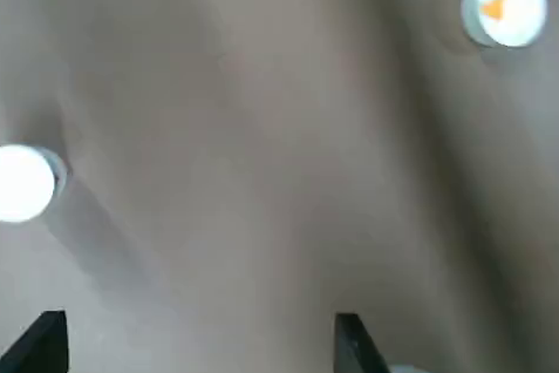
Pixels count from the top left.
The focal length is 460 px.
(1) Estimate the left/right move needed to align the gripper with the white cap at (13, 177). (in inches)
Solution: 6.3 in left
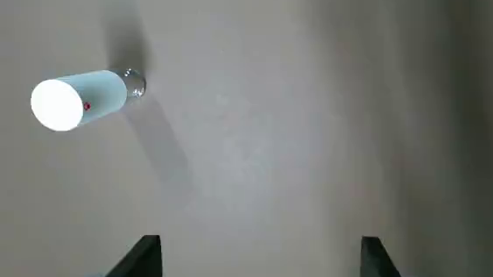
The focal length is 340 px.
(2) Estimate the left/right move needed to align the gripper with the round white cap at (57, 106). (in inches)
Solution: 9.6 in left
